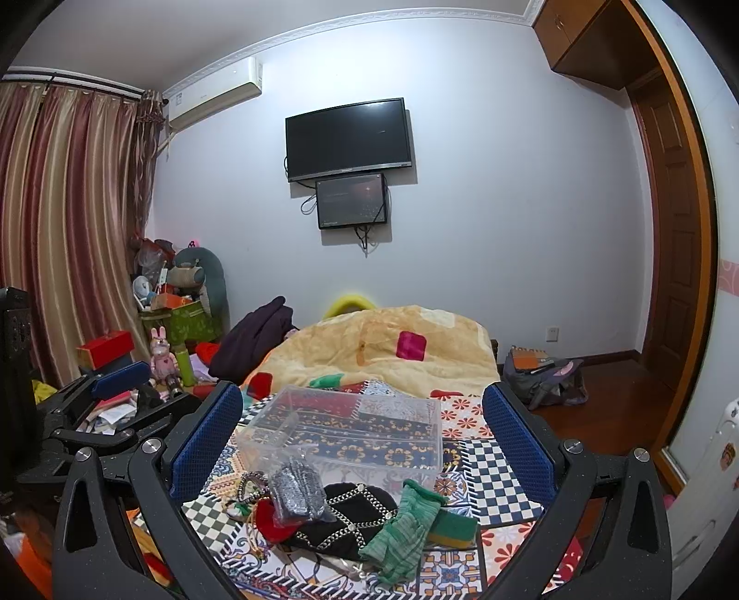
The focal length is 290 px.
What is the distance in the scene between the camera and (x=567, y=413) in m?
1.090

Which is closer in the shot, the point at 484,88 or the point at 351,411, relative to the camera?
the point at 351,411

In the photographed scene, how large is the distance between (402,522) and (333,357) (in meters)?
0.654

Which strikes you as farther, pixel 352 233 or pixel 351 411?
pixel 352 233

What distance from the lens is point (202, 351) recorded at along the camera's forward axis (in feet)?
3.841

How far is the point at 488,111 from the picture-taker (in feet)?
4.095

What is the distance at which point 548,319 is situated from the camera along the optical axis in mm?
1479

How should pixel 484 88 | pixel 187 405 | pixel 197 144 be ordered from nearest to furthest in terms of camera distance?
1. pixel 187 405
2. pixel 484 88
3. pixel 197 144

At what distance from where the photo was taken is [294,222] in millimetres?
1634

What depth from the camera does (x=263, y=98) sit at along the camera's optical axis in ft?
4.805

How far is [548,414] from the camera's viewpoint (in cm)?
112.6

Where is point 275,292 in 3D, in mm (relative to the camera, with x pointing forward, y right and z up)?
(1769, -545, 89)

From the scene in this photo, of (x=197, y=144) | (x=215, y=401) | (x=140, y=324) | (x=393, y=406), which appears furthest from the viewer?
(x=197, y=144)

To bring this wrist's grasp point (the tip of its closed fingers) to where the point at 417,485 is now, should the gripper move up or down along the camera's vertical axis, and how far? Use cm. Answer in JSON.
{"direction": "down", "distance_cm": 14.3}

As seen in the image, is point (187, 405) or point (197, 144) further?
point (197, 144)

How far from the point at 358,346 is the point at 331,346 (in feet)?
0.290

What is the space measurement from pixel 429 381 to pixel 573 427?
0.962 meters

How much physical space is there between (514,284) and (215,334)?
191.3 centimetres

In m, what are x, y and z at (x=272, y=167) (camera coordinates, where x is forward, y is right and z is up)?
(1.572, -0.555, 0.866)

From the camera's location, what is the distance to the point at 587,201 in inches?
48.90

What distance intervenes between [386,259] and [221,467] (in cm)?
139.4

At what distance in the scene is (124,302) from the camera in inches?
55.02

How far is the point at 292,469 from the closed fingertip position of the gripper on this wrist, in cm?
20.8

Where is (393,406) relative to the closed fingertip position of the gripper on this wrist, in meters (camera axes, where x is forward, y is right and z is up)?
(0.291, 0.049, -0.118)

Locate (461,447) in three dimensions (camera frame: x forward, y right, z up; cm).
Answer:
(38.4, 15.5, -21.7)

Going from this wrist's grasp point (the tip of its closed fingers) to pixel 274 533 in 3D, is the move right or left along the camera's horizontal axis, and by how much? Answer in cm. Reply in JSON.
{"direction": "left", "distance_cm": 8.8}

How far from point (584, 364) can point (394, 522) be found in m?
1.958
